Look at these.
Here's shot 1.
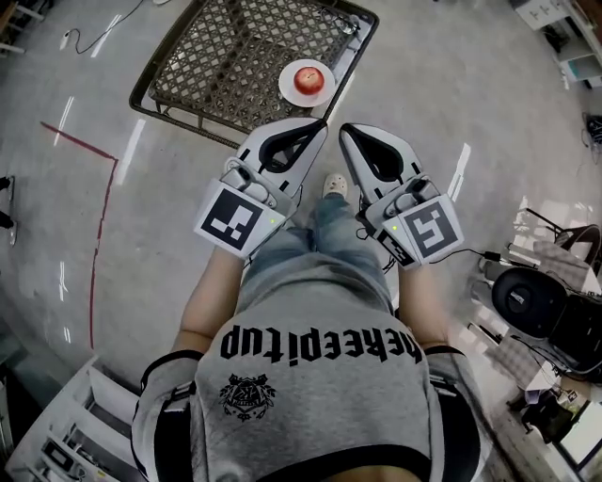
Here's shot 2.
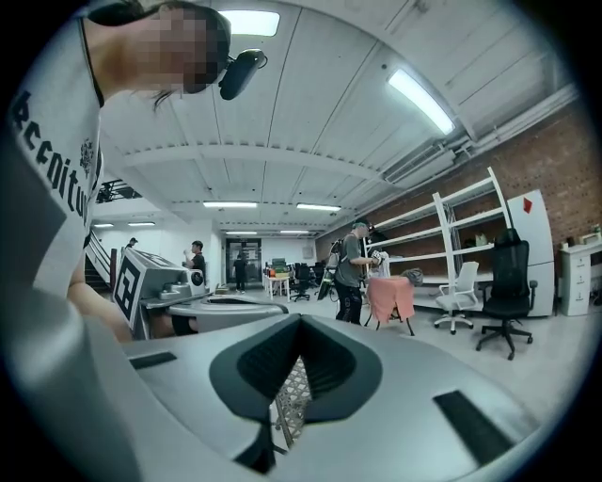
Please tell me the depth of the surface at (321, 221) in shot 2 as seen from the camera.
Somewhere near 556 cm.
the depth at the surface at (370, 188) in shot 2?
Somewhere near 320 cm.
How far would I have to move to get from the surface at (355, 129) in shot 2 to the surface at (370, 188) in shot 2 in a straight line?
Approximately 186 cm.
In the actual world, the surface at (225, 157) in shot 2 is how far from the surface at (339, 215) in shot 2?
Roughly 391 cm in a straight line.
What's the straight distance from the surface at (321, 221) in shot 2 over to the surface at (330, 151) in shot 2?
Roughly 356 cm.
